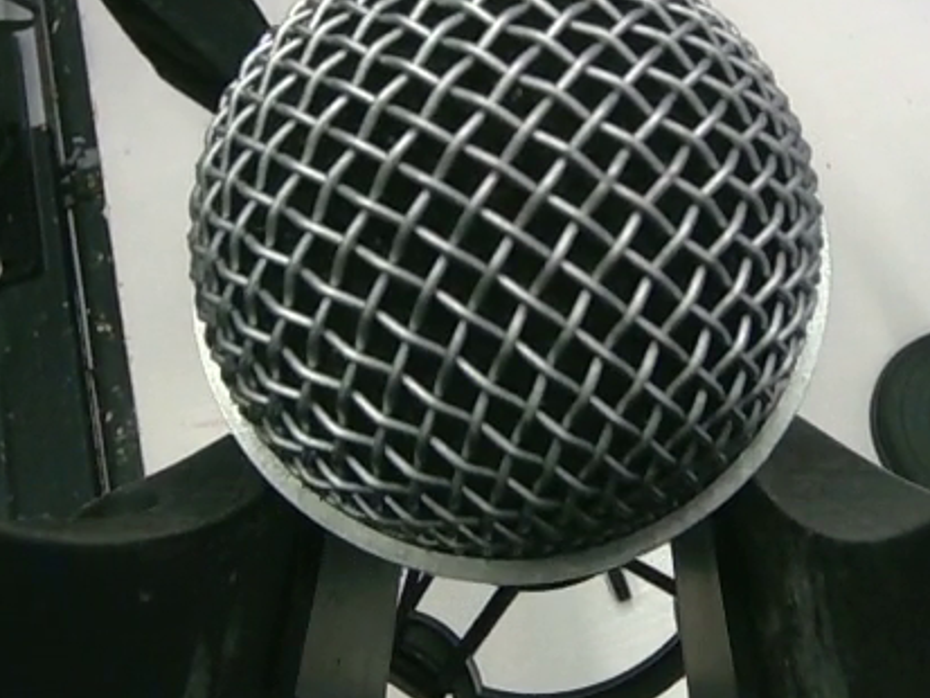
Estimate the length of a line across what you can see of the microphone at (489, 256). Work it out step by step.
Real size: about 6.4 cm
Opposite edges: (192, 256), (825, 256)
Size in pixels = 825 - 192 = 633 px
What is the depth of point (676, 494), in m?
0.076
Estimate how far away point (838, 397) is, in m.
0.482
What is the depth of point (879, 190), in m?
0.538
